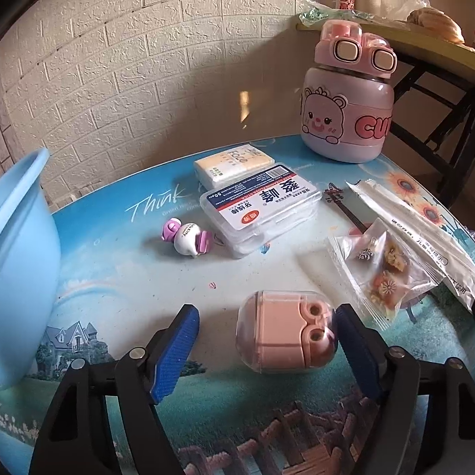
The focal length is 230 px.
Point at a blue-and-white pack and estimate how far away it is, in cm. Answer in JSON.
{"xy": [254, 210], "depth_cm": 14.2}
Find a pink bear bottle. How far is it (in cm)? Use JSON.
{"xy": [347, 94], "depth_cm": 16.4}
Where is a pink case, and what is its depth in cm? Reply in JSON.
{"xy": [284, 332], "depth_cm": 9.0}
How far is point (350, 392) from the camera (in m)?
0.09
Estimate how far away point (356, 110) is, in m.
0.17
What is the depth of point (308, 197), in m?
0.15
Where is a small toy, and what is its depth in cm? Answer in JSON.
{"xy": [191, 241], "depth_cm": 14.0}
